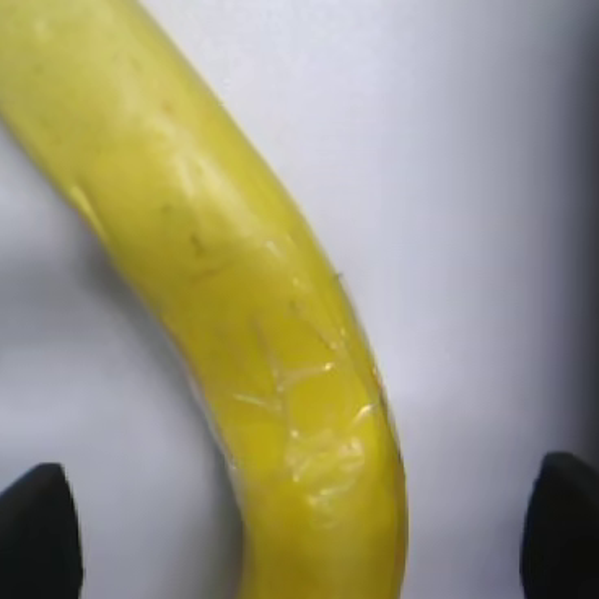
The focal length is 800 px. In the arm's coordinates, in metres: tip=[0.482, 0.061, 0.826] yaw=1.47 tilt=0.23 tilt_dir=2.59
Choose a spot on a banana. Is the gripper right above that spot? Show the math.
Banana: pixel (87, 80)
Going straight down, the gripper lands at: (300, 500)
Error right in the picture ≈ -0.030 m
Error up in the picture ≈ 0.065 m
Picture right, in the arm's axes = (cos(yaw), sin(yaw)) = (cos(1.47), sin(1.47)) = (0.101, 0.995)
Picture up, in the arm's axes = (-sin(yaw), cos(yaw)) = (-0.995, 0.101)
Move = error right × picture right + error up × picture up = -0.030 × (0.101, 0.995) + 0.065 × (-0.995, 0.101) = (-0.068, -0.023) m
Goal = tip + move = (0.482, 0.061) + (-0.068, -0.023) = (0.414, 0.038) m
Length of the move = √((-0.068)² + (-0.023)²) = 0.072 m
Lined up (within 0.02 m)? 0.072 ≥ 0.02, so no
